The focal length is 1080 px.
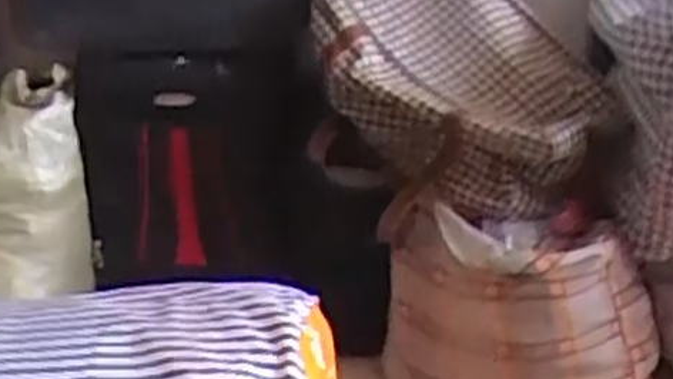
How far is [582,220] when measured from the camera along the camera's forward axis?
5.577 ft

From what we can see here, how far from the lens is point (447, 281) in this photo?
5.365 ft

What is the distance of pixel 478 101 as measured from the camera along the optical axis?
5.676ft

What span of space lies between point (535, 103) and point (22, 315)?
937mm

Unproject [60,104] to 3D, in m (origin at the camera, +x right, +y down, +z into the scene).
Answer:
(-0.436, -0.133, 1.734)

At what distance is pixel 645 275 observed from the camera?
161.2 centimetres

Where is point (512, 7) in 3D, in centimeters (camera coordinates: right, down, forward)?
(28.5, -29.3, 176.2)

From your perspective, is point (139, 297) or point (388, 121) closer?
point (139, 297)

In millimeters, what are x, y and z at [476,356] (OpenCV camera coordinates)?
(216, 258, 1652)

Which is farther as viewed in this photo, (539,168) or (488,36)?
(488,36)

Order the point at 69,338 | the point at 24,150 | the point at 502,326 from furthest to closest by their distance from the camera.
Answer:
the point at 24,150, the point at 502,326, the point at 69,338

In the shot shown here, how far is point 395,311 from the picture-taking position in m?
1.670

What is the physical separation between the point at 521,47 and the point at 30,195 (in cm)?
84.1

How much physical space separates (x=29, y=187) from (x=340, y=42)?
0.562 meters

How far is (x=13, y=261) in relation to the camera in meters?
1.856

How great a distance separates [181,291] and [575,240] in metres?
0.741

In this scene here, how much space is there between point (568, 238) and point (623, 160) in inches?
5.91

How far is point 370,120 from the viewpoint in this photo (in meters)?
1.656

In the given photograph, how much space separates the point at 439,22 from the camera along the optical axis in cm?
177.1

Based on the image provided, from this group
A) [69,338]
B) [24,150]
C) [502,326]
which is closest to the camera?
[69,338]

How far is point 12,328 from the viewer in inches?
43.63

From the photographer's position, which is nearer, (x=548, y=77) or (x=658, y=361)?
(x=658, y=361)

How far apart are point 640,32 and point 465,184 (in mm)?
333
